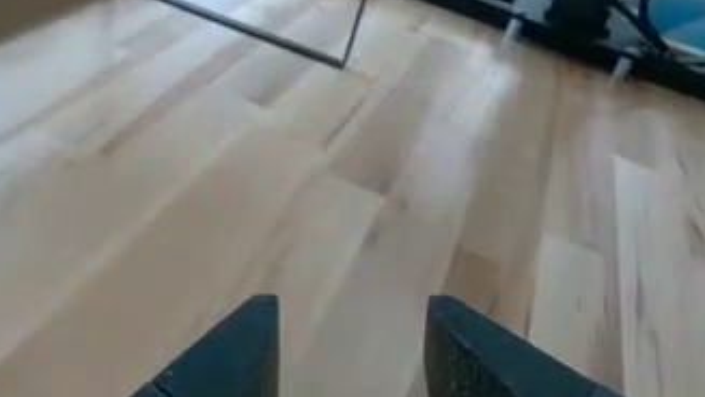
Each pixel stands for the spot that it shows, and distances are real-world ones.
Question: Quick check: how far is point (378, 67) from point (346, 275)?
Answer: 9.9 inches

Question: Quick check: how far is point (690, 91) from point (374, 169)?
Answer: 16.4 inches

Question: Quick check: how far is point (270, 16) from point (164, 300)?
Answer: 13.6 inches

Question: Estimate the distance between the camera and point (374, 169).
Answer: 16.2 inches

Question: So how far away from us is point (270, 16) in this picture?
Answer: 22.3 inches

Question: What's the range from the camera to point (164, 300)?
Answer: 11.0 inches

